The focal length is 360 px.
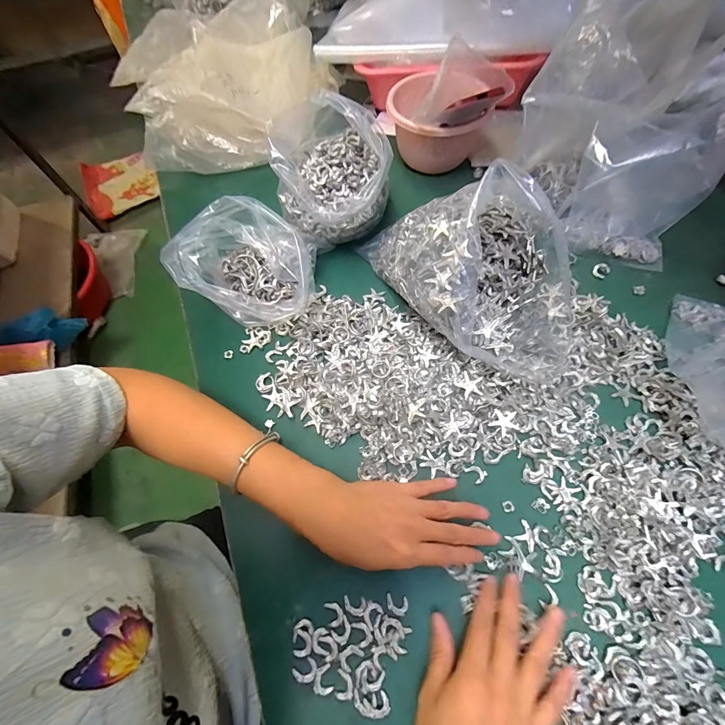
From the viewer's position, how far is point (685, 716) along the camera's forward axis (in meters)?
0.26

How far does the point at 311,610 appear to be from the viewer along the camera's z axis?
1.005ft

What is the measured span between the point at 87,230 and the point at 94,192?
18.9 centimetres

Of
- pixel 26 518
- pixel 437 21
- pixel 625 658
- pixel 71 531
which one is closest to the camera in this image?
pixel 26 518

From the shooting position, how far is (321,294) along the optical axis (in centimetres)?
45.8

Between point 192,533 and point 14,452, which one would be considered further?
point 192,533

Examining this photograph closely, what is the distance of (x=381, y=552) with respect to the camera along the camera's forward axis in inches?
11.04

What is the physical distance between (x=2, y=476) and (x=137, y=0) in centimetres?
110.4

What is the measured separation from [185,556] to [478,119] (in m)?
0.65

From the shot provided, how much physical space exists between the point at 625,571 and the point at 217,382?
43.8cm

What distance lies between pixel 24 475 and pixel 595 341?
1.683 feet

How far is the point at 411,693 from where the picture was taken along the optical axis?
27.6 cm

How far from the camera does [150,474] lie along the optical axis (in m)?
1.11

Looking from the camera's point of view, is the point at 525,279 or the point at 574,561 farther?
the point at 525,279

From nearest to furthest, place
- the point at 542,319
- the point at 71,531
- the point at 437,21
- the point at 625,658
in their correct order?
the point at 71,531 < the point at 625,658 < the point at 542,319 < the point at 437,21

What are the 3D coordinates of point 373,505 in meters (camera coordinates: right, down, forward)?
(0.009, 0.117, 0.291)

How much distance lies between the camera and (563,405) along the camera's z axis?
1.223ft

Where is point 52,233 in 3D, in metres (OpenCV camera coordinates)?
(-1.111, -0.463, 1.274)

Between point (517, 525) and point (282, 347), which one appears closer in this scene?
point (517, 525)

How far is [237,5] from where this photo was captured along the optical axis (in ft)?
2.15

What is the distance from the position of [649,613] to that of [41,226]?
181.8cm

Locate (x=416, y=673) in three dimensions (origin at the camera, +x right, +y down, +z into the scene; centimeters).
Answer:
(4.3, 24.7, 28.3)

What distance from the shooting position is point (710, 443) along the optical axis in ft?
1.15
